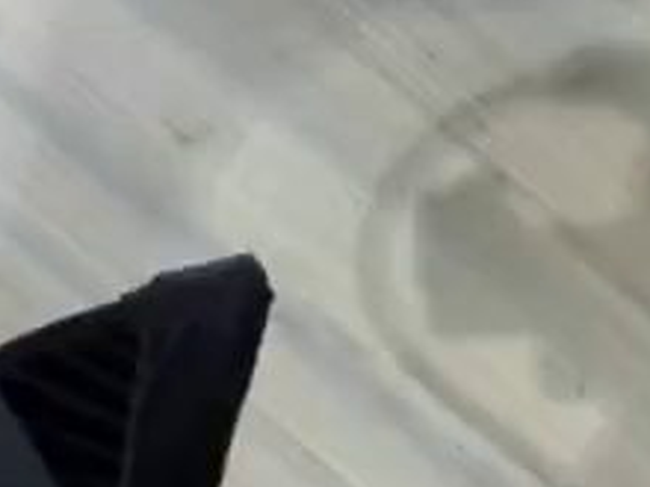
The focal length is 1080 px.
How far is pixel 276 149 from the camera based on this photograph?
468 mm

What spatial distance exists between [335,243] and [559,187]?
99 millimetres

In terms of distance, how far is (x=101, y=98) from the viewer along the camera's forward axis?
18.85 inches

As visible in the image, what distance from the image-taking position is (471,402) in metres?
0.473

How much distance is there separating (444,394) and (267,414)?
3.12 inches

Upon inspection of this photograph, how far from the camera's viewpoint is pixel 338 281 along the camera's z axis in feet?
1.556

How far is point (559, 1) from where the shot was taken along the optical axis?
43.3cm

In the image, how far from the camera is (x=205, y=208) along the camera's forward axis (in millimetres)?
479

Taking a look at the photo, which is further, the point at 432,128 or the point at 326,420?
the point at 326,420

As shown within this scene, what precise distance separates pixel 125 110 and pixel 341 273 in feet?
0.376

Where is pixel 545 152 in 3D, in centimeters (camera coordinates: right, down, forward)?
(9.2, -3.9, 44.6)

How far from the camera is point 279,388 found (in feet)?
1.603

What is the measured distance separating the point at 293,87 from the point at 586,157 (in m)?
0.127

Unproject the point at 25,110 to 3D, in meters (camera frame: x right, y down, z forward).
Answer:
(-0.125, -0.057, 0.486)

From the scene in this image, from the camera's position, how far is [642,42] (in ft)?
1.410

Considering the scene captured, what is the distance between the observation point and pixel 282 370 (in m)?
0.487

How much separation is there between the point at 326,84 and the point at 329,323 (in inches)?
4.09

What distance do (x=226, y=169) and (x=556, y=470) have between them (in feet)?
0.641

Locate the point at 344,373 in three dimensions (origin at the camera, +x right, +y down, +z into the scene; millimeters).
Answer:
(9, 57, 482)
